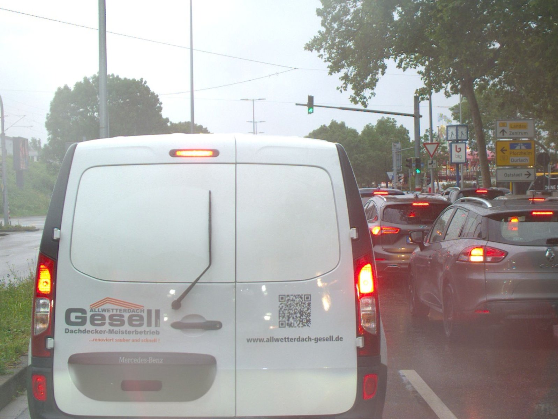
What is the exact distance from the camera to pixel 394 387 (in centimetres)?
553

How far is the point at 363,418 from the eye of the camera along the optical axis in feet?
18.0

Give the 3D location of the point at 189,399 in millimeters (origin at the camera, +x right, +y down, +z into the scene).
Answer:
(-406, 856, 5422)

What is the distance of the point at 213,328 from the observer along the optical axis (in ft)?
18.0

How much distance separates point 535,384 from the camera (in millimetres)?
11310

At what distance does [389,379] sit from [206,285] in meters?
0.94

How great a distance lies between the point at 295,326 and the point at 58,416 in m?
1.16

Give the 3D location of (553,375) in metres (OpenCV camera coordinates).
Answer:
(2.58, 1.55, 11.26)

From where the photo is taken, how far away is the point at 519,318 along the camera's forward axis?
11.3 meters

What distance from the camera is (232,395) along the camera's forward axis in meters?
5.45

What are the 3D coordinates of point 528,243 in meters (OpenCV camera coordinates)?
(2.43, 0.33, 11.62)

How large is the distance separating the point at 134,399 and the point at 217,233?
839 mm

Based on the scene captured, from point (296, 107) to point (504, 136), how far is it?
3879cm

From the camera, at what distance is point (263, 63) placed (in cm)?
552

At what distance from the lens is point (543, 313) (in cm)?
1128

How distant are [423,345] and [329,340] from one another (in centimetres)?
44

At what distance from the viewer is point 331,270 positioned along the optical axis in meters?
5.51

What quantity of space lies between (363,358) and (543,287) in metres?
6.18
